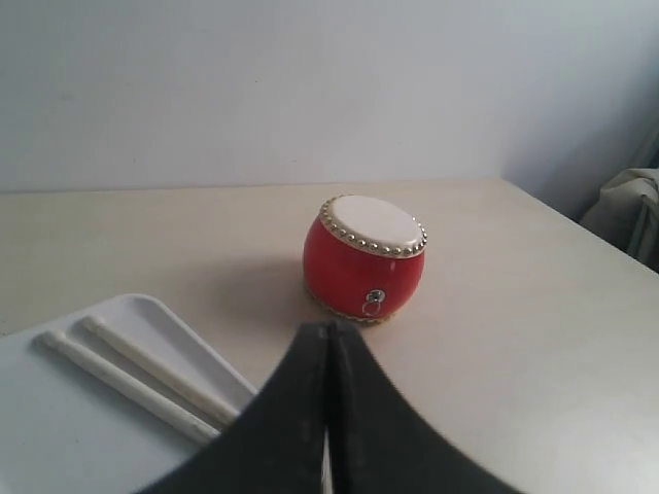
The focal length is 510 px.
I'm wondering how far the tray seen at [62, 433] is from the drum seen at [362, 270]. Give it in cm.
28.6

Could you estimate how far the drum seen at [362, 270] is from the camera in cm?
50.9

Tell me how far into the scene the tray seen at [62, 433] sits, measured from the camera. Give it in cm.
36.6

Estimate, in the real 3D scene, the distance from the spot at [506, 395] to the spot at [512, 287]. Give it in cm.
22.2

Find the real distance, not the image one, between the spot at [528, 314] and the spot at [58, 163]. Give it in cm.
60.5

